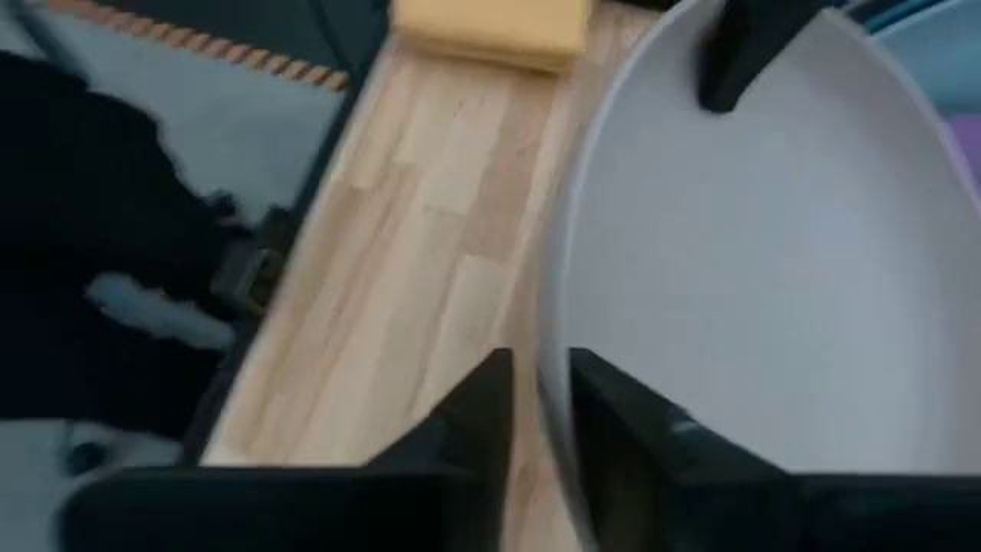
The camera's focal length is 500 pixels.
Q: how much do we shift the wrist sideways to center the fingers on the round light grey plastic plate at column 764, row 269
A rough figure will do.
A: Right by 8 centimeters.
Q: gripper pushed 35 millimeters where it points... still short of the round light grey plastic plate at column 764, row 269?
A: Yep.
